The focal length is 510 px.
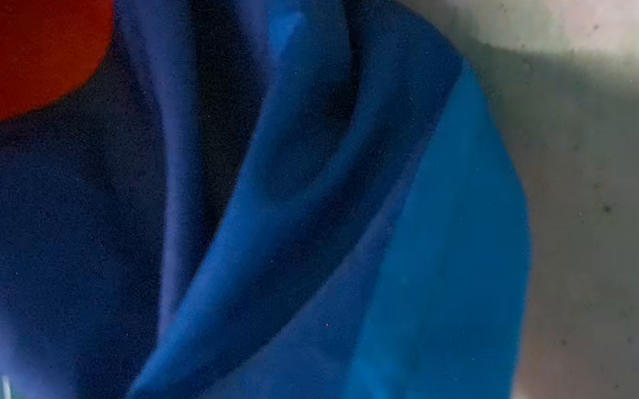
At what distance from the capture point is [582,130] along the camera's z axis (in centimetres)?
8.6

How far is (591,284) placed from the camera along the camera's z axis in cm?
9.1

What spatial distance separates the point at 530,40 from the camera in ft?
0.30

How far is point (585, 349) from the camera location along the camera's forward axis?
0.308 ft

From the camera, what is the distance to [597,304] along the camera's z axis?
0.09m

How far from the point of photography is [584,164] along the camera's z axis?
0.286 ft

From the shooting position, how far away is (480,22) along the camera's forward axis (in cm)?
10.0

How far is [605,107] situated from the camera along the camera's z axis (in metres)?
0.08
